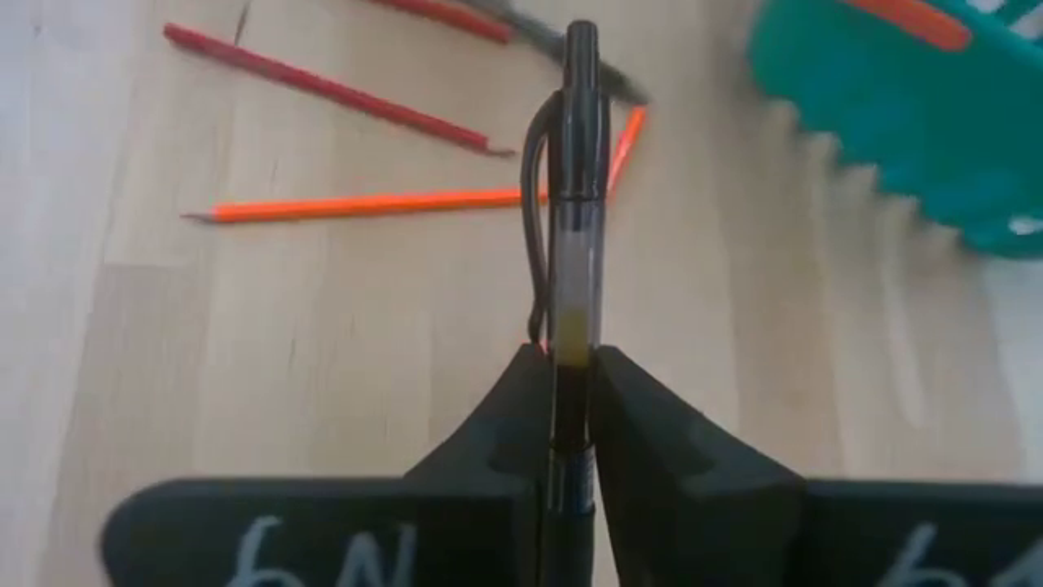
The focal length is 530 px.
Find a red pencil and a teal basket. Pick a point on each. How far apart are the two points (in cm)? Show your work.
Red pencil: at (189, 39), depth ≈ 24.8 cm
Teal basket: at (924, 95), depth ≈ 21.1 cm
Offset in the image plane ≈ 32.0 cm
Depth offset = 24.8 - 21.1 = 3.7 cm
Straight-line distance = sqrt(offset in the image plane^2 + depth offset^2) = sqrt(32.0^2 + 3.7^2) = 32.2 cm
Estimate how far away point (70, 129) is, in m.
0.24
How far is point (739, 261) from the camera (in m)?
0.26
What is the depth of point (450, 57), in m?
0.27
